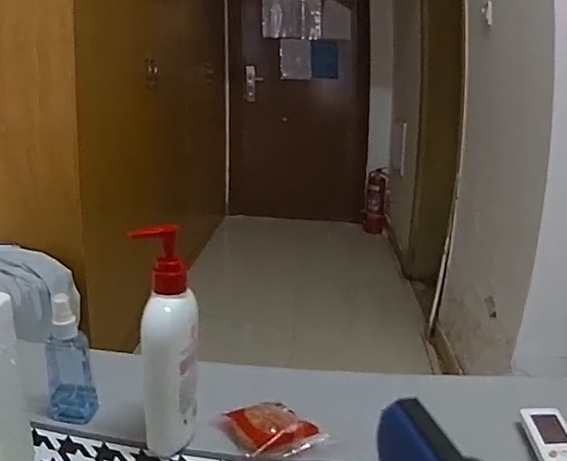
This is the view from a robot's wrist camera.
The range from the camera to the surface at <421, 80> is 274.7 centimeters.
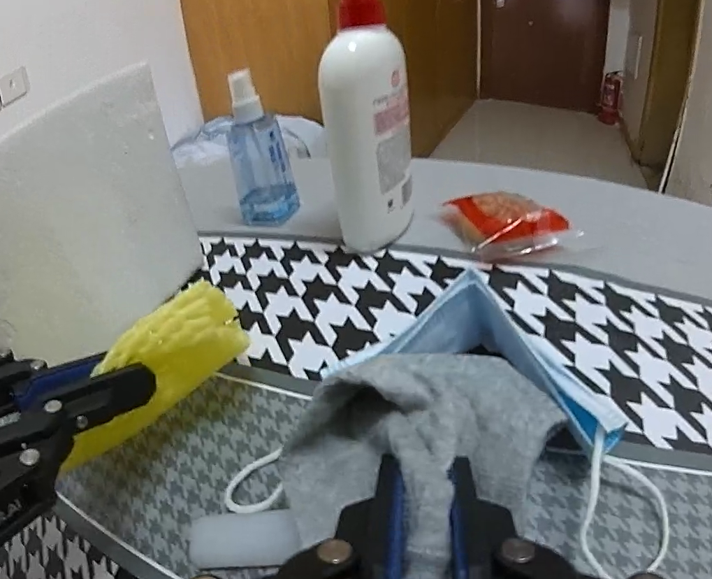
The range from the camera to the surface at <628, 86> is 246.1 centimeters.
